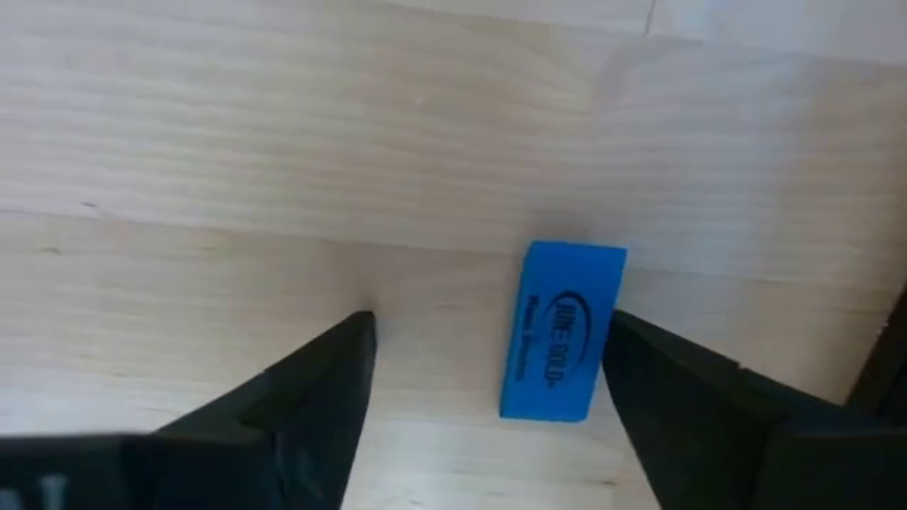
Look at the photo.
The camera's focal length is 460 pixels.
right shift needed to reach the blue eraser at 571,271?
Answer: Yes
